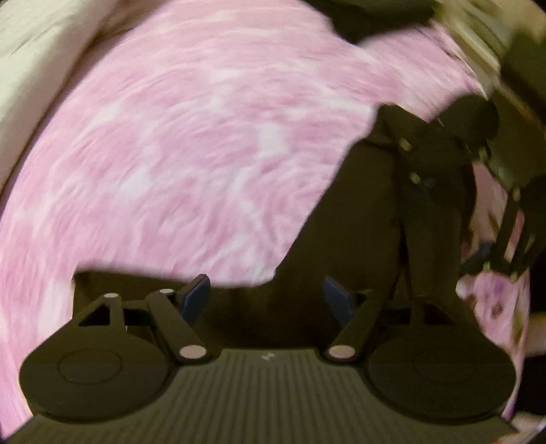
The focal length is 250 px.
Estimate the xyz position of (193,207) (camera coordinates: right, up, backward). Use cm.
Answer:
(-7.7, 1.3, -25.4)

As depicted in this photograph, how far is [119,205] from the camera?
9.85 inches

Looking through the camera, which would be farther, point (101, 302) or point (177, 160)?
point (177, 160)

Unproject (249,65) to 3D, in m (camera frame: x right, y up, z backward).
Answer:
(-0.030, 0.235, -0.335)

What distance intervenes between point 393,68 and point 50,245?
57.4 cm

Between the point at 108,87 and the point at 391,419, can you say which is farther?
the point at 108,87

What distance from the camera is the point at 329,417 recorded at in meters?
0.04

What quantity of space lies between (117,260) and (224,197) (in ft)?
0.43

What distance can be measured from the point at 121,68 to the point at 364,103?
1.372ft

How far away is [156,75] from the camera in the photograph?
13.09 inches

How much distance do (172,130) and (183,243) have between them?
149 mm

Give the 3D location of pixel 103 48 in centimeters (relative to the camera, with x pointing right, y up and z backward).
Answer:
(-35.2, 36.5, -36.0)

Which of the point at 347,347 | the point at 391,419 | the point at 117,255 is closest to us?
the point at 391,419

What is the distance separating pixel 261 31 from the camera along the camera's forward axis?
1.227 feet

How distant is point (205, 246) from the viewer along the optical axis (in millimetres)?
238

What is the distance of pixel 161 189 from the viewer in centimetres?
25.9

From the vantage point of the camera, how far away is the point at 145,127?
29.2cm

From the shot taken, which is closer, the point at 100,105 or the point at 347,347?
the point at 347,347

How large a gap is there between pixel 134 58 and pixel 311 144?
1.229ft

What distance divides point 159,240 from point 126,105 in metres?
0.23

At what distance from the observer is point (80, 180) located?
265mm

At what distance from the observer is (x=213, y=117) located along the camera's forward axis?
298 millimetres

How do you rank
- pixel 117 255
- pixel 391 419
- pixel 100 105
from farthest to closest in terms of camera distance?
pixel 100 105
pixel 117 255
pixel 391 419
